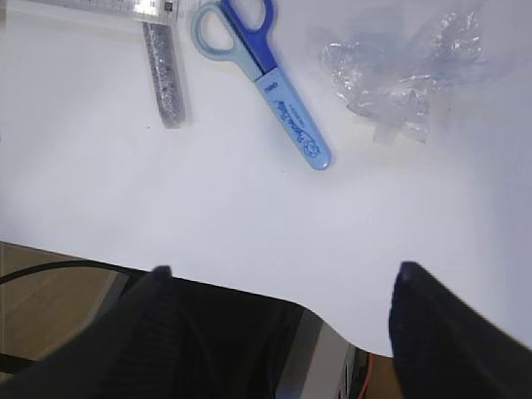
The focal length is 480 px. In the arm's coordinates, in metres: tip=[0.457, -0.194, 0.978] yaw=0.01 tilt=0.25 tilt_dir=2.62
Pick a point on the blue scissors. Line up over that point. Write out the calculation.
Blue scissors: pixel (263, 69)
Going straight down, the gripper lands at: (338, 129)
Error right in the picture ≈ -0.047 m
Error up in the picture ≈ 0.035 m
Picture right, in the arm's axes = (cos(yaw), sin(yaw)) = (cos(0.01), sin(0.01)) = (1.000, 0.010)
Picture up, in the arm's axes = (-sin(yaw), cos(yaw)) = (-0.010, 1.000)
Move = error right · picture right + error up · picture up = -0.047 · (1.000, 0.010) + 0.035 · (-0.010, 1.000) = (-0.047, 0.035) m
Target = tip + move = (0.457, -0.194) + (-0.047, 0.035) = (0.410, -0.159) m
Length of the move = √((-0.047)² + 0.035²) = 0.059 m
Lined up before moving (within 0.02 m)? 0.059 ≥ 0.02, so no
